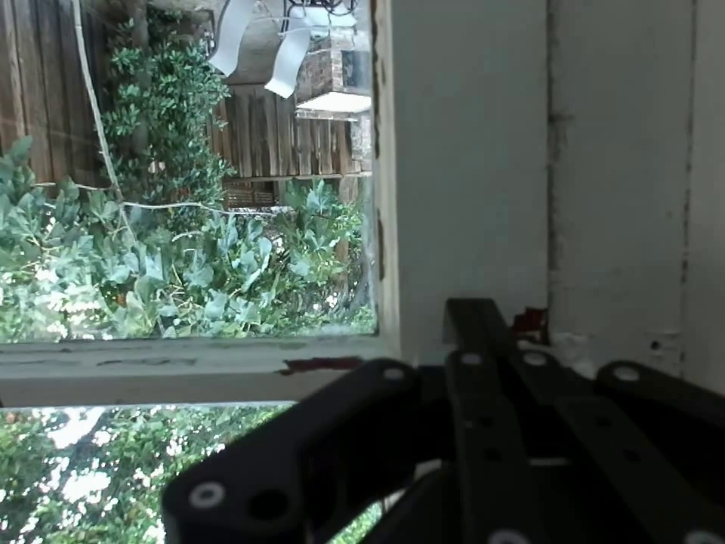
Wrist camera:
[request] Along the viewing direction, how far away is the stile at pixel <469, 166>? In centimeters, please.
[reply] Its depth is about 16.3 cm.
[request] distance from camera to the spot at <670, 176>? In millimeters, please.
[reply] It's roughly 169 mm from the lens.
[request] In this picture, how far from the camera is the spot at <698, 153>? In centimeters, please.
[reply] Depth: 16.4 cm.
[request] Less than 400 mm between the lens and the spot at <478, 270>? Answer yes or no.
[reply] yes
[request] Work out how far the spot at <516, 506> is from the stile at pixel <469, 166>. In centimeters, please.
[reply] Estimated: 10.9 cm.
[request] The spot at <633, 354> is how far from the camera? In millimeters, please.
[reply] Looks like 177 mm.
